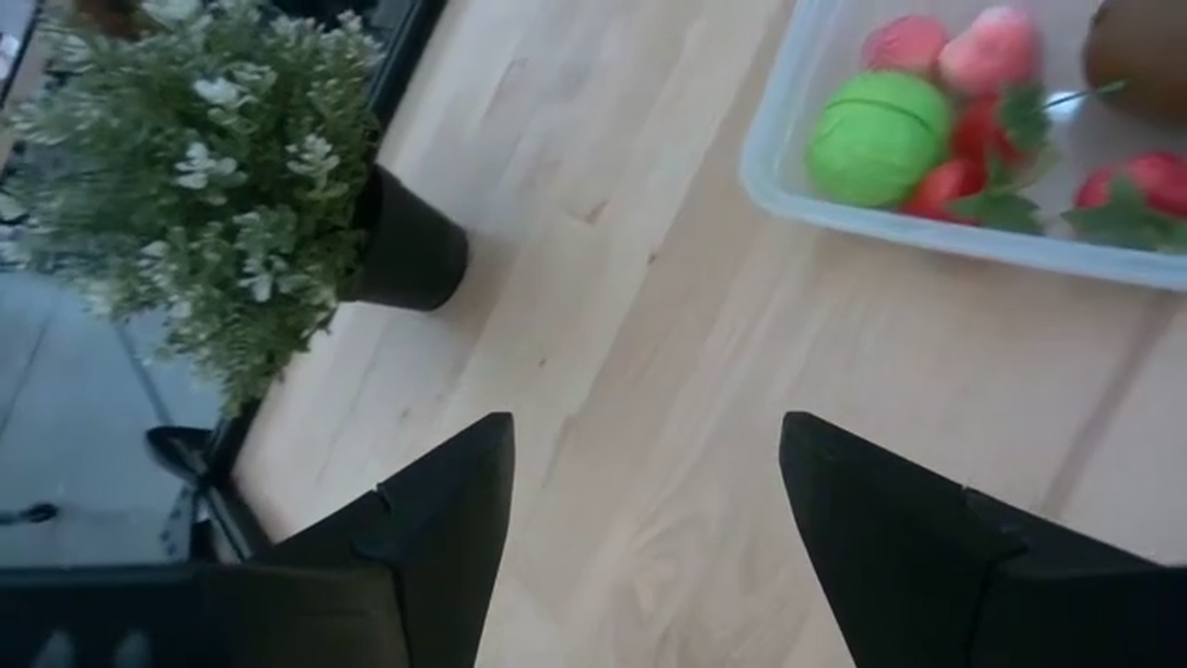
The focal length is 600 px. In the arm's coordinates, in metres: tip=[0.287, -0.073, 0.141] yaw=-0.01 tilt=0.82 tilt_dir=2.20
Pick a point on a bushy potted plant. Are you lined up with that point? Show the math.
Bushy potted plant: at (208, 203)
Spot straight below the gripper: (839, 481)
Gap right in the picture: about -0.214 m
Gap up in the picture: about 0.116 m
Picture right, in the arm's axes = (cos(yaw), sin(yaw)) = (cos(-0.01), sin(-0.01)) = (1.000, -0.010)
Picture up, in the arm's axes = (-sin(yaw), cos(yaw)) = (0.010, 1.000)
Move = gap right * picture right + gap up * picture up = -0.214 * (1.000, -0.010) + 0.116 * (0.010, 1.000) = (-0.213, 0.118) m
Target = tip + move = (0.287, -0.073) + (-0.213, 0.118) = (0.074, 0.045) m
Length of the move = sqrt((-0.213)^2 + 0.118^2) = 0.244 m
Lined up (within 0.02 m)? 0.244 >= 0.02, so no
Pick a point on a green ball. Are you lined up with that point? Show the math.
Green ball: at (883, 127)
Spot straight below the gripper: (839, 481)
Gap right in the picture: about 0.037 m
Gap up in the picture: about 0.122 m
Picture right, in the arm's axes = (cos(yaw), sin(yaw)) = (cos(-0.01), sin(-0.01)) = (1.000, -0.010)
Picture up, in the arm's axes = (-sin(yaw), cos(yaw)) = (0.010, 1.000)
Move = gap right * picture right + gap up * picture up = 0.037 * (1.000, -0.010) + 0.122 * (0.010, 1.000) = (0.038, 0.122) m
Target = tip + move = (0.287, -0.073) + (0.038, 0.122) = (0.325, 0.049) m
Length of the move = sqrt(0.038^2 + 0.122^2) = 0.128 m
Lined up (within 0.02 m)? 0.128 >= 0.02, so no
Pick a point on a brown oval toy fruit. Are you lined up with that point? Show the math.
Brown oval toy fruit: at (1135, 43)
Spot straight below the gripper: (839, 481)
Gap right in the picture: about 0.106 m
Gap up in the picture: about 0.122 m
Picture right, in the arm's axes = (cos(yaw), sin(yaw)) = (cos(-0.01), sin(-0.01)) = (1.000, -0.010)
Picture up, in the arm's axes = (-sin(yaw), cos(yaw)) = (0.010, 1.000)
Move = gap right * picture right + gap up * picture up = 0.106 * (1.000, -0.010) + 0.122 * (0.010, 1.000) = (0.107, 0.121) m
Target = tip + move = (0.287, -0.073) + (0.107, 0.121) = (0.394, 0.048) m
Length of the move = sqrt(0.107^2 + 0.121^2) = 0.162 m
Lined up (within 0.02 m)? 0.162 >= 0.02, so no
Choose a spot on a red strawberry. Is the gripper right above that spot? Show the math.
Red strawberry: at (957, 179)
Spot straight below the gripper: (839, 481)
Gap right in the picture: about 0.057 m
Gap up in the picture: about 0.100 m
Picture right, in the arm's axes = (cos(yaw), sin(yaw)) = (cos(-0.01), sin(-0.01)) = (1.000, -0.010)
Picture up, in the arm's axes = (-sin(yaw), cos(yaw)) = (0.010, 1.000)
Move = gap right * picture right + gap up * picture up = 0.057 * (1.000, -0.010) + 0.100 * (0.010, 1.000) = (0.058, 0.099) m
Target = tip + move = (0.287, -0.073) + (0.058, 0.099) = (0.345, 0.026) m
Length of the move = sqrt(0.058^2 + 0.099^2) = 0.115 m
Lined up (within 0.02 m)? 0.115 >= 0.02, so no
